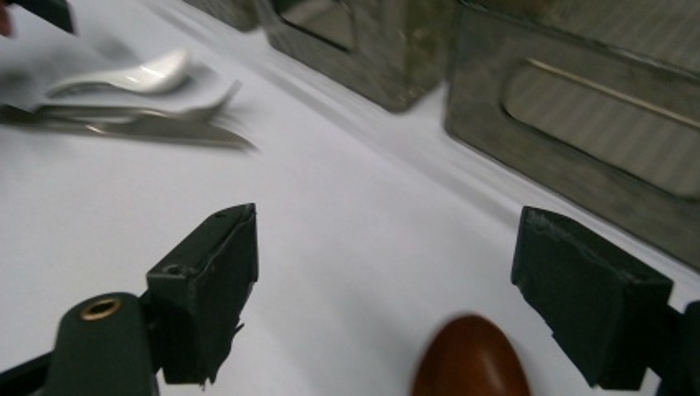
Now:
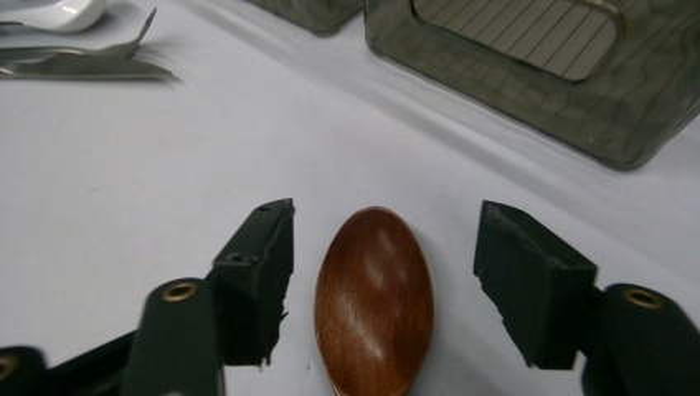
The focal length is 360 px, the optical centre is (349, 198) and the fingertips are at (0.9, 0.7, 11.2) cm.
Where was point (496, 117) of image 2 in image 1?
[579, 212]
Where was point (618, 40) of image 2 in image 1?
out of view
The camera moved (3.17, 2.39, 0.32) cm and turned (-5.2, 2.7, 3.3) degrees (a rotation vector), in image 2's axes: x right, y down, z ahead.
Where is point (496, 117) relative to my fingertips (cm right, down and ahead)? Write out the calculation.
In image 1: (579, 212)
Lens distortion: small
Without the rotation = (579, 212) rotated by (5.2, -2.7, -3.3) degrees = (556, 167)
Disparity in x = 556 - 496 = 60 px
Pixels from centre = 556 - 349 = 207 px
Depth = (focal length × move right - pixels from centre × move ahead) / disparity = (360 × 3.17 - 207 × 0.32) / 60 = (1141.2 - 66.24) / 60 = 1074.96 / 60 = 17.9 cm
Right of the camera = (x - centre x) × depth / focal length = (496 - 349) × 17.9 / 360 = 7.3 cm
Down from the camera = (y - centre y) × depth / focal length = (117 - 198) × 17.9 / 360 = -4.0 cm
Offset = (right, down, depth) - fingertips = (7.3, -4.0, 17.9) - (0.9, 0.7, 11.2) = (6.4, -4.7, 6.7) cm
Between the fingers? no
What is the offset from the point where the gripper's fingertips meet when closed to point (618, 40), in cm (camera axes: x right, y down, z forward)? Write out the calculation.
In image 1: out of view, so can't triangulate
Depth ≈ 11.8 cm
Right of the camera = (x - centre x) × depth / focal length = (618 - 349) × 11.8 / 360 = 8.8 cm
Down from the camera = (y - centre y) × depth / focal length = (40 - 198) × 11.8 / 360 = -5.2 cm
Offset = (right, down, depth) - fingertips = (8.8, -5.2, 11.8) - (0.9, 0.7, 11.2) = (7.9, -5.9, 0.6) cm
Between the fingers? no
